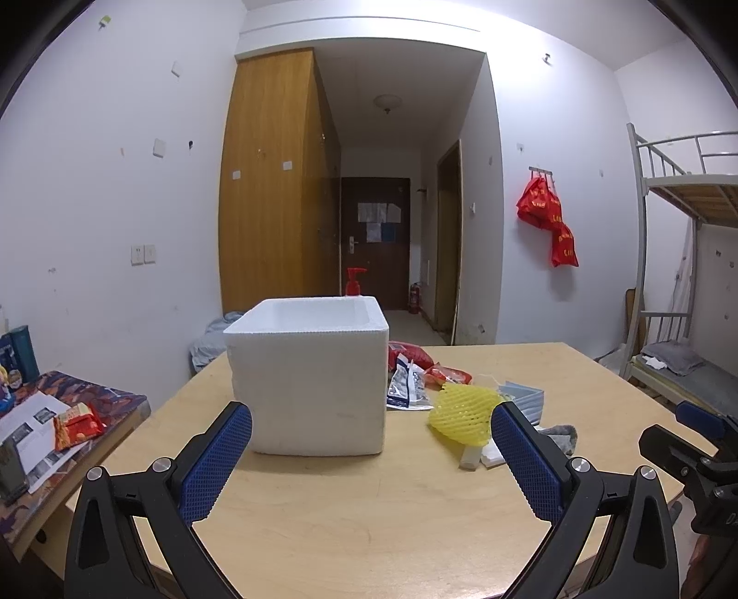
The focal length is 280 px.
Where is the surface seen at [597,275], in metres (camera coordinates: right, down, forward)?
(1.727, -0.346, 1.636)

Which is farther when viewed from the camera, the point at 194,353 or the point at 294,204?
the point at 294,204

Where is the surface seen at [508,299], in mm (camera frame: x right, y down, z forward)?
(896, -139, 1688)

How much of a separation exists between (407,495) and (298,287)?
1.637 m

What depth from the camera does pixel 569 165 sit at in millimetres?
1433

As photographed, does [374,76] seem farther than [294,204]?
Yes

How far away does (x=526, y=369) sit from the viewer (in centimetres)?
54.5

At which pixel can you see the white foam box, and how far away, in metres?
(309, 382), 0.284 metres

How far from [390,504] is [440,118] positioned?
11.514ft

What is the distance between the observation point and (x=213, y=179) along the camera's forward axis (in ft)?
4.817

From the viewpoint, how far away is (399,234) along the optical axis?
4.115m

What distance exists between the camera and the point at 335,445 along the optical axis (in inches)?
12.11

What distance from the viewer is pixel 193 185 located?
4.124 feet

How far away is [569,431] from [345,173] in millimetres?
4346

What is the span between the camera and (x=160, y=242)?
1.056 meters

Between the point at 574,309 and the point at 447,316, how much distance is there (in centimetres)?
161.2

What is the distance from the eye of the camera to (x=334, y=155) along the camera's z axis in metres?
2.977

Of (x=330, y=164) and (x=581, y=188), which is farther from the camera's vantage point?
(x=330, y=164)
